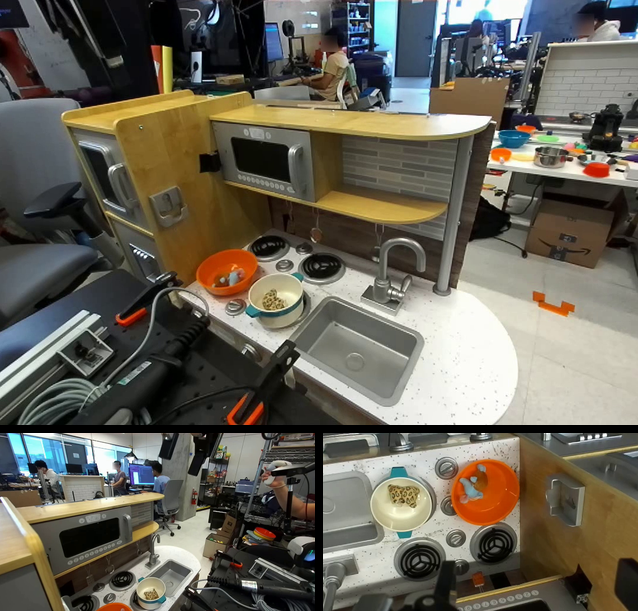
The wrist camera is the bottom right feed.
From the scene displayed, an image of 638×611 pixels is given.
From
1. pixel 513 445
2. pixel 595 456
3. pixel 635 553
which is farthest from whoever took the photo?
pixel 513 445

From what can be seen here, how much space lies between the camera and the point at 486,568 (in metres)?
0.83

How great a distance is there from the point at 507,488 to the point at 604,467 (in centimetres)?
26.3

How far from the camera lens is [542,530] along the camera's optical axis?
0.65m

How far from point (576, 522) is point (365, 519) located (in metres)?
0.51

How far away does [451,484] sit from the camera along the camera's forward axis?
2.350 feet

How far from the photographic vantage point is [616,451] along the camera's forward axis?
22.09 inches

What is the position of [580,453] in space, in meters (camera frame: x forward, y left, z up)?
(0.558, -0.187, 0.129)

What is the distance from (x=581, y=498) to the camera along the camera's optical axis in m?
0.47

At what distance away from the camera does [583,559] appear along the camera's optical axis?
506 mm

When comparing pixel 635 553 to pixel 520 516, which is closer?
pixel 635 553

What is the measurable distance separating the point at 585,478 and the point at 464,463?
319 millimetres

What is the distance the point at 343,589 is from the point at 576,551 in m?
0.60

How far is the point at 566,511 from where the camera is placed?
0.50 meters

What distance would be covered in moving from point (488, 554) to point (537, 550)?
0.16 m

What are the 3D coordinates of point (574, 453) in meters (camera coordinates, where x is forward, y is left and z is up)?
(0.557, -0.176, 0.127)

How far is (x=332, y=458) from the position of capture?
69.8 centimetres

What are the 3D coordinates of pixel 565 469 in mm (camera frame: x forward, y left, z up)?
(513, -146, 90)

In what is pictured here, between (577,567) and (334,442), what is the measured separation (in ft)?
2.11

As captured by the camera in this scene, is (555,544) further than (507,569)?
No

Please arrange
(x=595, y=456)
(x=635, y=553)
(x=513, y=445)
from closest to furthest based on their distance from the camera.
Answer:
(x=635, y=553), (x=595, y=456), (x=513, y=445)

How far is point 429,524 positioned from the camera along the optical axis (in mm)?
748
